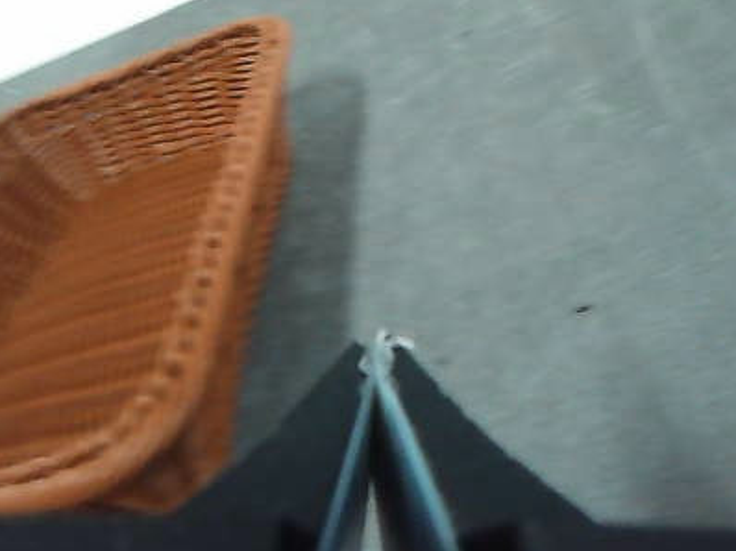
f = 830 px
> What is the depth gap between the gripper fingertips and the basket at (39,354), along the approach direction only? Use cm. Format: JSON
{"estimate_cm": 20.8}
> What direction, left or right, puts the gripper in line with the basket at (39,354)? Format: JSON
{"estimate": "left"}
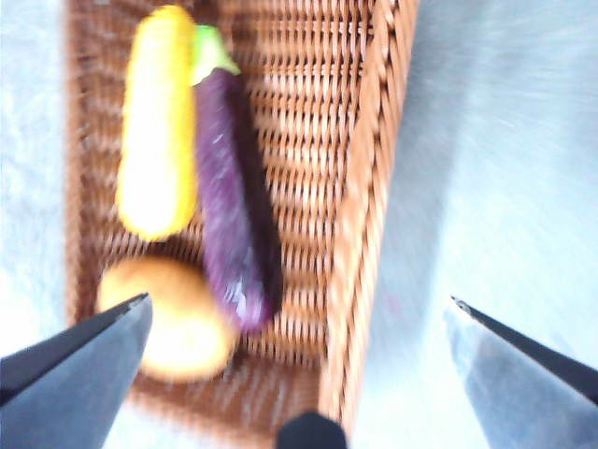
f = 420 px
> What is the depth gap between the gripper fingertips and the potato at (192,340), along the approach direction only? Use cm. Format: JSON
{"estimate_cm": 8.5}
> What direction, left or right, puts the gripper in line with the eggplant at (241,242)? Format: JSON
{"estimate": "left"}
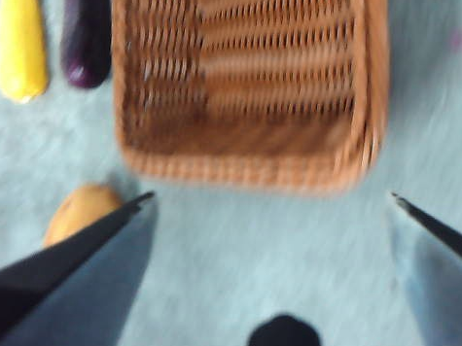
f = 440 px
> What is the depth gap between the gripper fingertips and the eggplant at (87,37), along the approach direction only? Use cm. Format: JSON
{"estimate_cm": 26.7}
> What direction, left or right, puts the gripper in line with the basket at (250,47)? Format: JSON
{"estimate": "left"}
